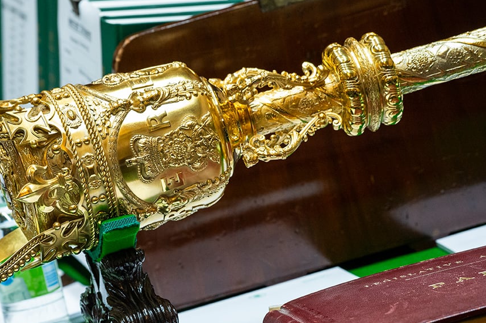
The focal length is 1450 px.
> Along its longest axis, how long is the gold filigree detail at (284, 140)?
0.09 meters.
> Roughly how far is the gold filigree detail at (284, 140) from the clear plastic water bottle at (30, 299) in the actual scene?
0.32 meters.
